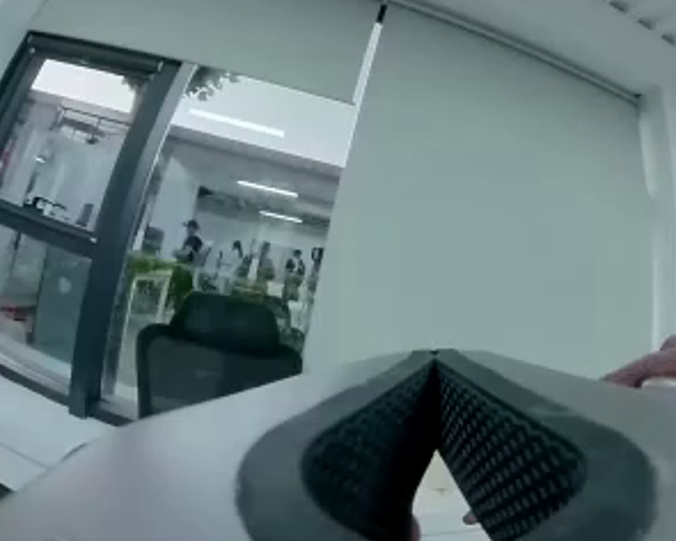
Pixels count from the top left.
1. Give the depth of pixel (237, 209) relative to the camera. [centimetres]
144 centimetres
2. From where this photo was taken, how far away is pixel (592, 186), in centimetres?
144 centimetres
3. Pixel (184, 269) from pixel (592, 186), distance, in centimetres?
199 centimetres
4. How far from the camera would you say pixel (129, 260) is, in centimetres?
144 centimetres
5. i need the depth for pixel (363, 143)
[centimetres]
138 centimetres
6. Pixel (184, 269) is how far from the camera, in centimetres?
145 centimetres
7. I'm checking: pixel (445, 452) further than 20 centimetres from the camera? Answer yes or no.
No
